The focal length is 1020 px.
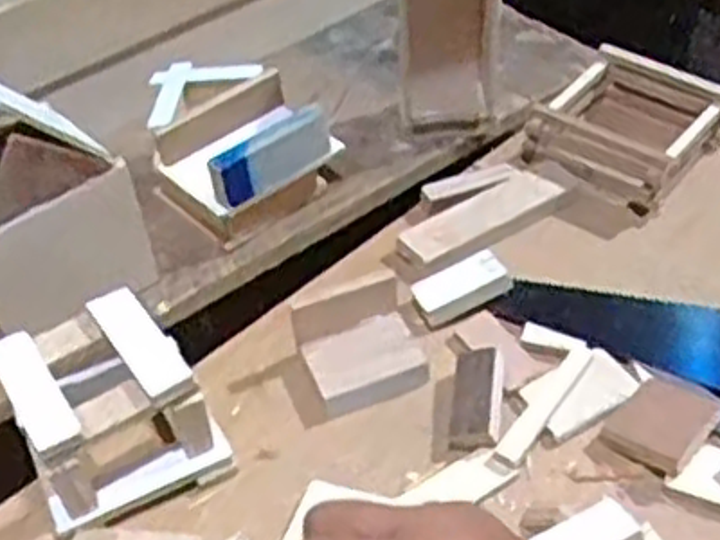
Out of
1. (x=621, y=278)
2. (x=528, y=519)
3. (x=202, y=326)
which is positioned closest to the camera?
(x=528, y=519)

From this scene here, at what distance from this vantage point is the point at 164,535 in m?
0.581

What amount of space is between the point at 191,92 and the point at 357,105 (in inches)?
6.29

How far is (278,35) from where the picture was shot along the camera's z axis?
1.166 meters

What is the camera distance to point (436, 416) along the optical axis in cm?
63.9

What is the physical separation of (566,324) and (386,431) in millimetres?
145

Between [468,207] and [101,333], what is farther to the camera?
[468,207]

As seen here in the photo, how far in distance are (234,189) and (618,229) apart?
0.961 ft

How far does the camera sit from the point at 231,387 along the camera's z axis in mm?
674

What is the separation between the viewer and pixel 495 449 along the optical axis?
0.610 metres

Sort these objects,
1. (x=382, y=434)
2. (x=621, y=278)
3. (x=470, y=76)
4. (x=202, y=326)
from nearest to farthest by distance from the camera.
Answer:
(x=382, y=434)
(x=621, y=278)
(x=470, y=76)
(x=202, y=326)

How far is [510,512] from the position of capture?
58.2 centimetres

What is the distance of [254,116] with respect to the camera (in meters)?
0.800

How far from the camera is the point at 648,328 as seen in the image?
26.37 inches

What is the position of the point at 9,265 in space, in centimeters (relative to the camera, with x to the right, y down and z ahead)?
(-21.6, -0.3, 62.9)

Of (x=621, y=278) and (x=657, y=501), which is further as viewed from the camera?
(x=621, y=278)

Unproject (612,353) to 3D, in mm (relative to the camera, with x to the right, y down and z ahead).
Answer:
(164, 54, 657)

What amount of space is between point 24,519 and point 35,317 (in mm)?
125

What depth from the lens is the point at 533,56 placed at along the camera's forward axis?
3.076 feet

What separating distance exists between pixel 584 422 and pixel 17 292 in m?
0.362

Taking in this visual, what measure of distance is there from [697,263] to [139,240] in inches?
15.40

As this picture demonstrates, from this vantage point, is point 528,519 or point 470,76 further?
point 470,76

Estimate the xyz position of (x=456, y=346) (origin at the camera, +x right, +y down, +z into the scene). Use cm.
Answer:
(6.4, 5.1, 67.9)
